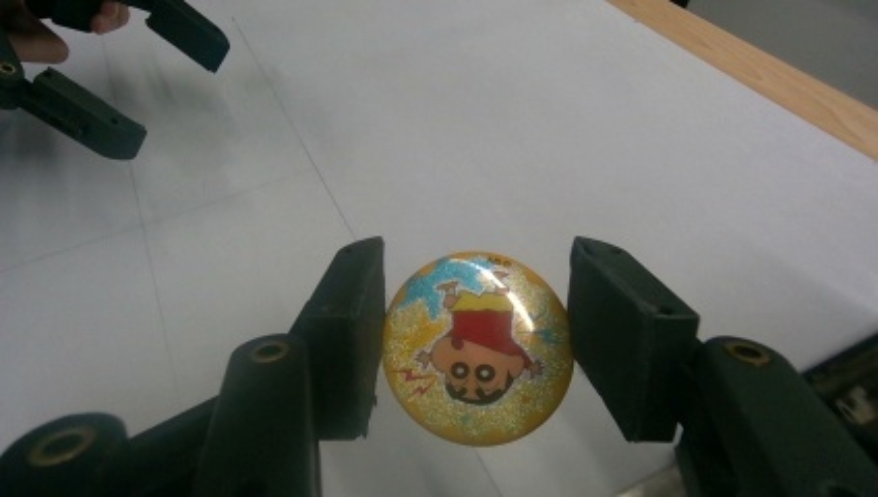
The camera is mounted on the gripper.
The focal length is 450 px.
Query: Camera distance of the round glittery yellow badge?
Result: Roughly 83 millimeters
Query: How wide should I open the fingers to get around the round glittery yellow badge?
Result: Roughly 35 millimeters
